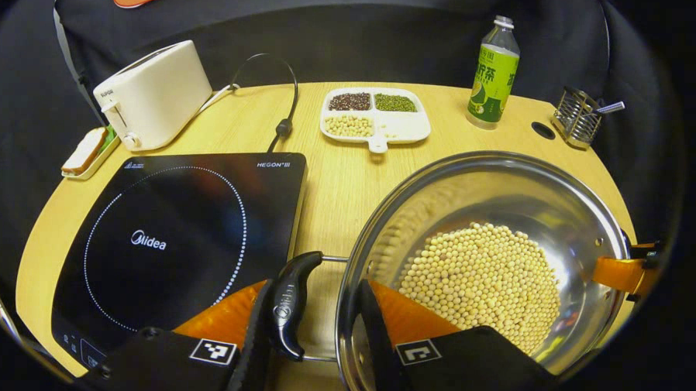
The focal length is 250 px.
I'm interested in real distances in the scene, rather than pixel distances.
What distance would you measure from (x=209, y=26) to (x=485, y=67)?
542 mm

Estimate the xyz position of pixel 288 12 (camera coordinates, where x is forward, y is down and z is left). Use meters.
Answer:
(0.356, -0.418, 0.109)

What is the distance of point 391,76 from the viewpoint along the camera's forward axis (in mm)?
492

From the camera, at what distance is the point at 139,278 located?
0.132m

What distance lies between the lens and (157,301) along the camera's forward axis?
0.405 feet

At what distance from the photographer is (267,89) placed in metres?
0.434

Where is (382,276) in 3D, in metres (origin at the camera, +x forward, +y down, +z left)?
(0.175, 0.069, -0.027)

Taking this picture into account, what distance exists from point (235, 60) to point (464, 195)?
0.539m

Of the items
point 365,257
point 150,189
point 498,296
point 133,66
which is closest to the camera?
point 365,257

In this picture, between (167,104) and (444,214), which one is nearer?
(444,214)

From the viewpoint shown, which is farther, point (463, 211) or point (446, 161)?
point (463, 211)

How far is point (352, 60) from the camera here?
1.505 feet

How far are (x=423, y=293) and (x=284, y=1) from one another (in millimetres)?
578

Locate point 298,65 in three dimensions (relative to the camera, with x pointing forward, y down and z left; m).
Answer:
(0.461, -0.320, 0.101)

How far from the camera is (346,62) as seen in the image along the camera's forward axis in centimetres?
46.2

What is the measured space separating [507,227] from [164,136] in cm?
47.6

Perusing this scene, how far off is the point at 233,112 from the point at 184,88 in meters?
0.110

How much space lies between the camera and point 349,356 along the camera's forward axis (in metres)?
0.102

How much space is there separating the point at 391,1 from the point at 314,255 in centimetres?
53.4

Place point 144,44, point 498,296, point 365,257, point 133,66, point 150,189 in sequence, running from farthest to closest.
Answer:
1. point 144,44
2. point 133,66
3. point 150,189
4. point 498,296
5. point 365,257

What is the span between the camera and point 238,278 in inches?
5.76

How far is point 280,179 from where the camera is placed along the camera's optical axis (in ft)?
0.694

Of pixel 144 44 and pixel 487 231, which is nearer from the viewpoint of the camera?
pixel 487 231
